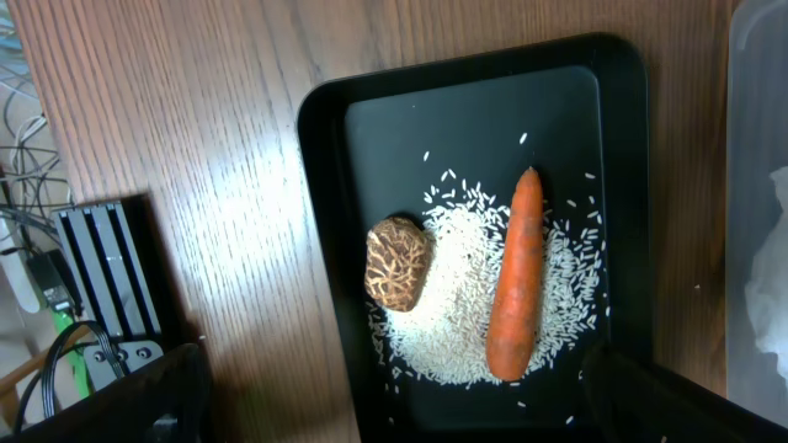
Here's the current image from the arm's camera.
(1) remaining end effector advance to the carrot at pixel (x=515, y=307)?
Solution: 12.9 centimetres
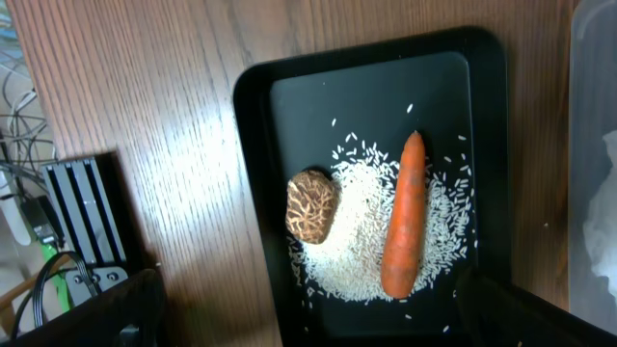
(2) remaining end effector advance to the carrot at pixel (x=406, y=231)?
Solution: 13.1 centimetres
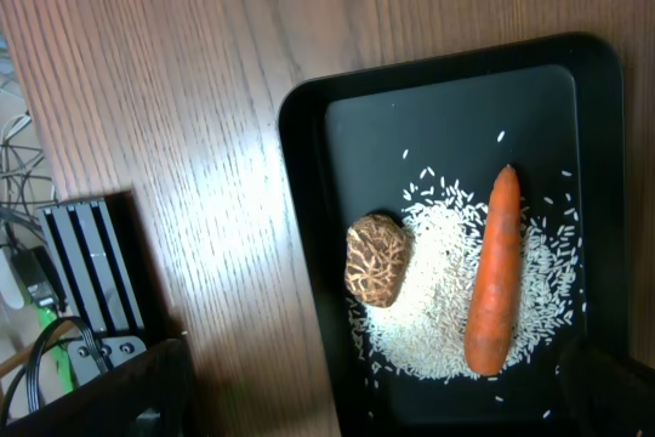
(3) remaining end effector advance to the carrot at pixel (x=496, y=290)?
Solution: 13.1 centimetres
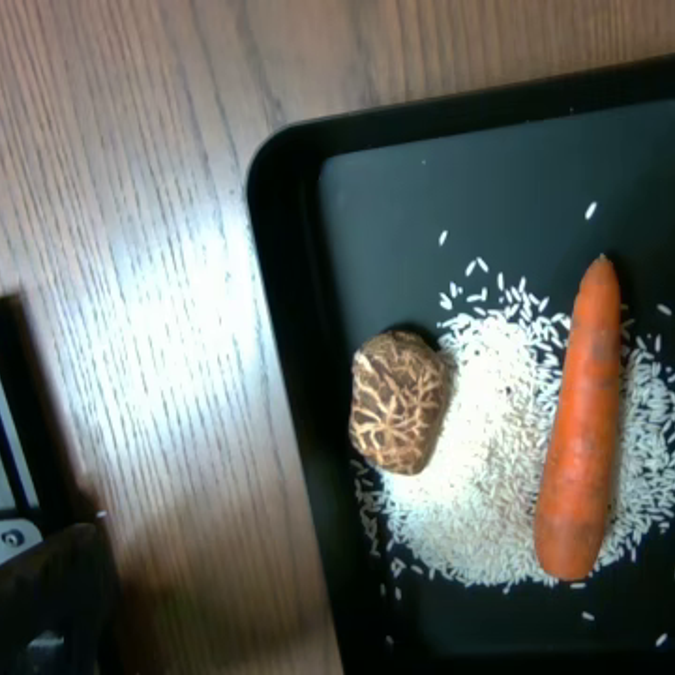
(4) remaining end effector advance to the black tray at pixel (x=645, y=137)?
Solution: 17.7 centimetres
